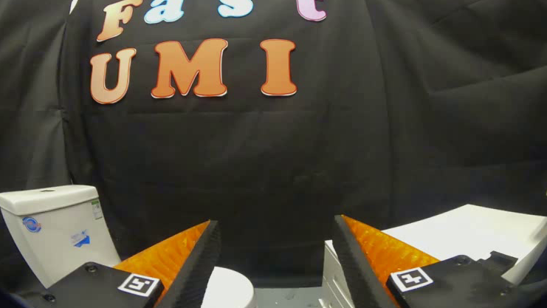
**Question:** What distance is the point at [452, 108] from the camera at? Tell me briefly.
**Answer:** The z-distance from the camera to the point at [452, 108] is 0.825 metres.

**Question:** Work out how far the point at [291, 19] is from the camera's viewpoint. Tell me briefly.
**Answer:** The camera sees the point at [291, 19] at a depth of 1.155 metres.

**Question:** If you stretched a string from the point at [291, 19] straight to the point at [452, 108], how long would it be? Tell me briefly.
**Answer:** The distance from the point at [291, 19] to the point at [452, 108] is 1.004 metres.

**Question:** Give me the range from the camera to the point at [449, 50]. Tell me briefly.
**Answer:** The point at [449, 50] sits 0.774 metres from the camera.

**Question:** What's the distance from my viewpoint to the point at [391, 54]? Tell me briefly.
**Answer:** The distance between the lens and the point at [391, 54] is 1.126 metres.

